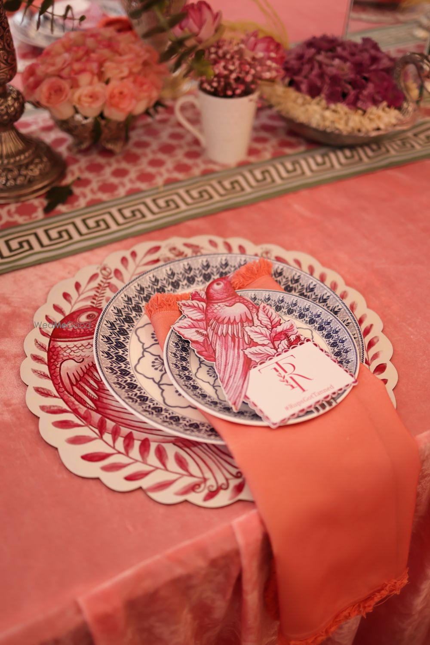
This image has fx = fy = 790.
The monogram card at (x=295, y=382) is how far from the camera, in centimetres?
73.3 cm.
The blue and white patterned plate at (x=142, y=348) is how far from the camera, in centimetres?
81.7 cm.
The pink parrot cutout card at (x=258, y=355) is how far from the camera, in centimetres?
76.3 cm.
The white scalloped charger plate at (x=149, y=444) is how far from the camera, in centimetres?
74.9 cm.
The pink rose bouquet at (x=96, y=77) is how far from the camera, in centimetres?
107.2 cm.
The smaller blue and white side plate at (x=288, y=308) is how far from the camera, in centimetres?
83.2 cm.
